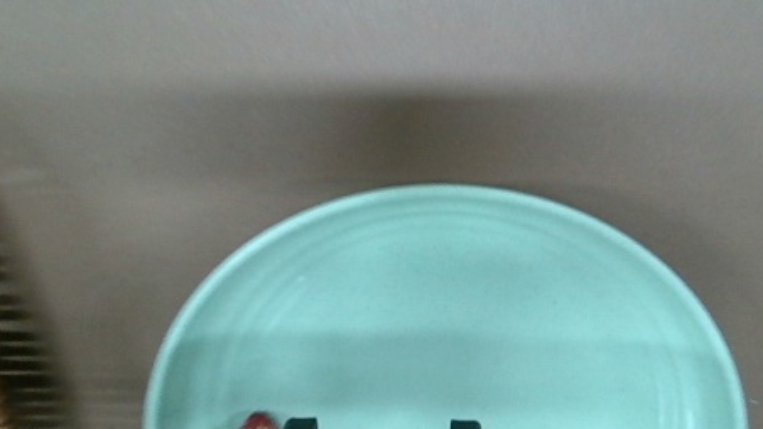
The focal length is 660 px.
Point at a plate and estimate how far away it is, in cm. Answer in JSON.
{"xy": [392, 313], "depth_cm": 22.2}
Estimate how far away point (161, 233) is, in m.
0.222
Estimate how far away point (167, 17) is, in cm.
20.0
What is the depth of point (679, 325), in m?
0.205
